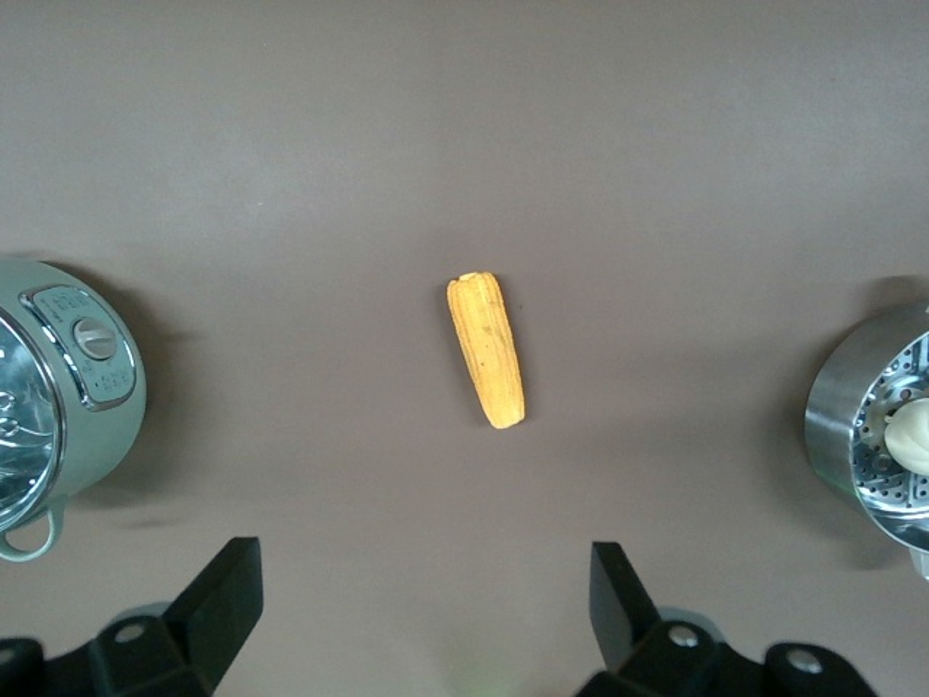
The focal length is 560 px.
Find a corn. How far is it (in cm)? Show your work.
Position in the image: (486, 350)
Edges: (468, 273), (509, 427)
Size in pixels = √((509 - 468)² + (427 - 273)²) = 159 px
Real size ≈ 15.7 cm
Distance = focal length · real size / size in pixels = 560 · 15.7 / 159 = 55.3 cm
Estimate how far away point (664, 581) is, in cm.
62.5
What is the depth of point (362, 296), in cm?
57.3
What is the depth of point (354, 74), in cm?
53.0
